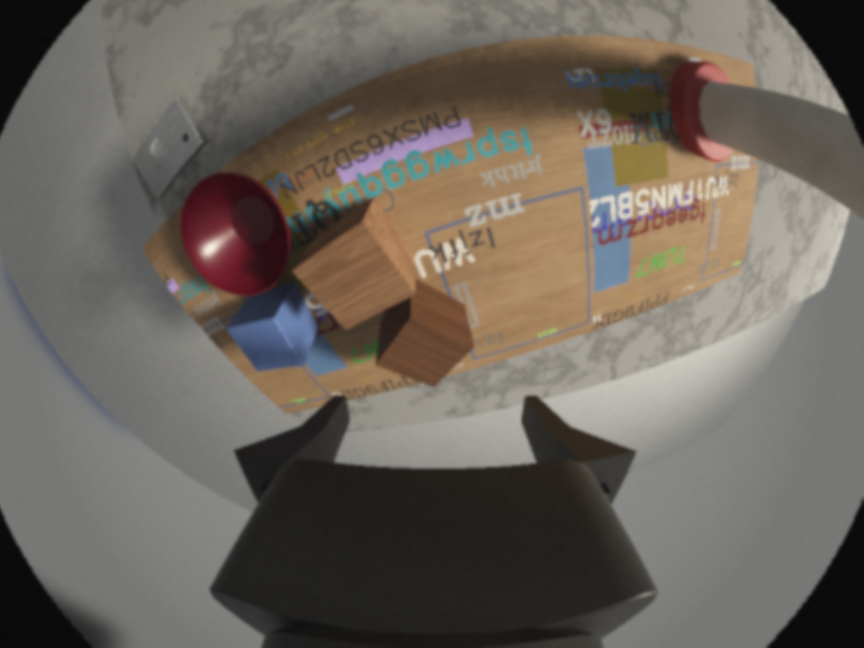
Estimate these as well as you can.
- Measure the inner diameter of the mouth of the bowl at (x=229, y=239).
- 0.088 m.
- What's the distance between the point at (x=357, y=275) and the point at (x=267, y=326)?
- 0.083 m.
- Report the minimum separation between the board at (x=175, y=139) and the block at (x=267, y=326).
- 0.122 m.
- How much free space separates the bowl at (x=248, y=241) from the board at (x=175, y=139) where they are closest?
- 0.036 m.
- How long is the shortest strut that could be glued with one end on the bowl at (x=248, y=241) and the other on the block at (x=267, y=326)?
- 0.014 m.
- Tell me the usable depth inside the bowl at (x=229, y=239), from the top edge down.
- 0.033 m.
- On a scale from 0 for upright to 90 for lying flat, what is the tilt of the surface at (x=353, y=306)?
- 90 degrees.
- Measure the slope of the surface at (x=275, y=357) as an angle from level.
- 0 degrees.
